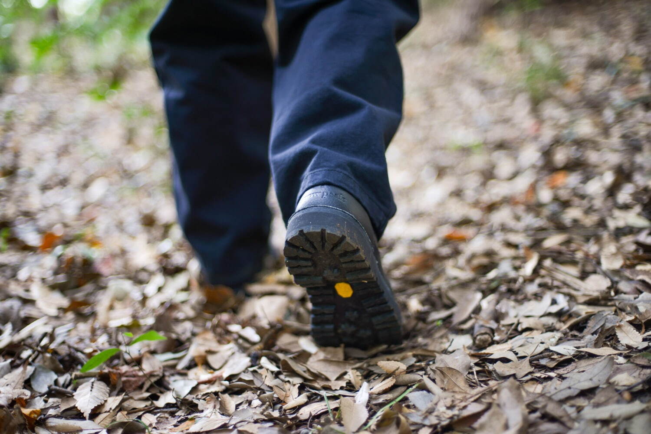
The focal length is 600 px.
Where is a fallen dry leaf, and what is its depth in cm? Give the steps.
Pixel: (90, 396)
Endpoints: (79, 409), (103, 383)
Span in the image = √((103 − 79)² + (409 − 383)²) = 35 px
Real span ≈ 3.8 cm
Depth = focal length × real span ÷ span in the image = 600 × 3.8 ÷ 35 = 65.1 cm
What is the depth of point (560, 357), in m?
0.59
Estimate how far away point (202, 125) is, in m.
0.83
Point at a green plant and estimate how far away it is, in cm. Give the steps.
Pixel: (115, 350)
Endpoints: (79, 370), (157, 332)
Span in the image = √((157 − 79)² + (370 − 332)²) = 87 px
Real span ≈ 9.3 cm
Depth = focal length × real span ÷ span in the image = 600 × 9.3 ÷ 87 = 64.1 cm
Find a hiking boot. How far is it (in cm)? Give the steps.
Pixel: (340, 271)
Endpoints: (310, 188), (369, 347)
Span in the image = √((369 − 310)² + (347 − 188)²) = 170 px
Real span ≈ 17.1 cm
Depth = focal length × real span ÷ span in the image = 600 × 17.1 ÷ 170 = 60.4 cm
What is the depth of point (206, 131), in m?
0.84
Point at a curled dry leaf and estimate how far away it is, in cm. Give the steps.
Pixel: (583, 379)
Endpoints: (549, 396), (614, 363)
Span in the image = √((614 − 549)² + (396 − 363)²) = 73 px
Real span ≈ 6.5 cm
Depth = focal length × real span ÷ span in the image = 600 × 6.5 ÷ 73 = 53.4 cm
